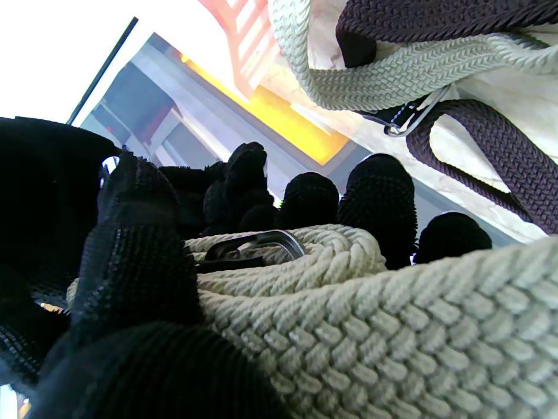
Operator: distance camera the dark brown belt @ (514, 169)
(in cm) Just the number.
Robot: 20.1
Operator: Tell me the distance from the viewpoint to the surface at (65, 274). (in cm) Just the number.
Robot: 13.7
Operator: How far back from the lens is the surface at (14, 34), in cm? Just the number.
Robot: 80.6
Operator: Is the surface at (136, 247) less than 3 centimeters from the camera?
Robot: no
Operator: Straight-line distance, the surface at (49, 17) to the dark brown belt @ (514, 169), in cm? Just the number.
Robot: 105.6
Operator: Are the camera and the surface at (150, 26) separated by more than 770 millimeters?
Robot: no
